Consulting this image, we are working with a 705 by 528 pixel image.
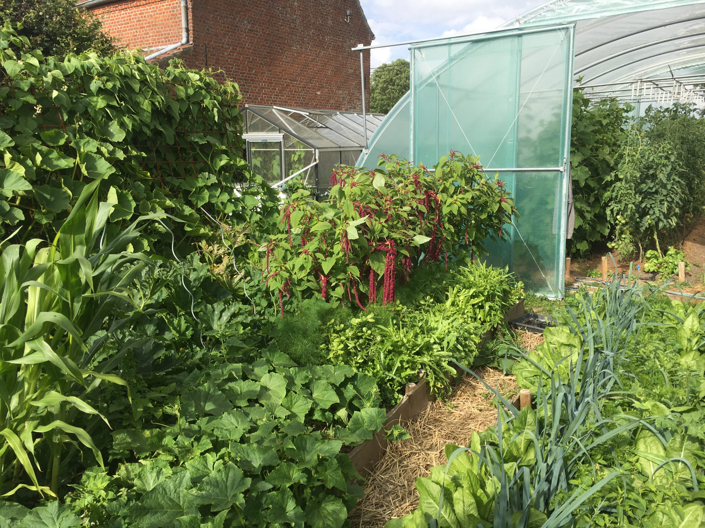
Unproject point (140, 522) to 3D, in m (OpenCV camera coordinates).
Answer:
(-0.56, 0.69, 1.33)

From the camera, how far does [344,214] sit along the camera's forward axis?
2.72 metres

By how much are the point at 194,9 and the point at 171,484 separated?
1167cm

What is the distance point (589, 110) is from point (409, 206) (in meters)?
5.06

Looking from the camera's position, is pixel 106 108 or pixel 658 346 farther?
pixel 106 108

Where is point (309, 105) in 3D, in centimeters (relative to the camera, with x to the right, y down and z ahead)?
(-121, -453, 1434)

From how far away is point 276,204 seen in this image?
13.5 ft

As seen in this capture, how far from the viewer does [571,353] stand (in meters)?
2.41

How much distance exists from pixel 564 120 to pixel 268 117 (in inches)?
250

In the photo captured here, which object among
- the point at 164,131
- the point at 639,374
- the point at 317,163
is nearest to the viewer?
the point at 639,374

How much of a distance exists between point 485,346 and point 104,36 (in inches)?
433

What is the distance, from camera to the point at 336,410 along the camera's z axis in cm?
224

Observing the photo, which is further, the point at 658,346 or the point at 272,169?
the point at 272,169

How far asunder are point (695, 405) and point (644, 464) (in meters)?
0.50

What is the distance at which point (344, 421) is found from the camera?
215cm

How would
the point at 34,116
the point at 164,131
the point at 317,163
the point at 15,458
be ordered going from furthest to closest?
the point at 317,163, the point at 164,131, the point at 34,116, the point at 15,458

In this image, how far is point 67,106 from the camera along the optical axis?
2957 mm

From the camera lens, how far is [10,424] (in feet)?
4.56

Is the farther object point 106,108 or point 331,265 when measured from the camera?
point 106,108

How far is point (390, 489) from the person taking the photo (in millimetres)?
2164

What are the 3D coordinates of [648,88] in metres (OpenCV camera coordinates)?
(6.42, -3.82, 10.92)

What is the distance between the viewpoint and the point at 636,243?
259 inches

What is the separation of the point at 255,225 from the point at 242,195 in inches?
11.4
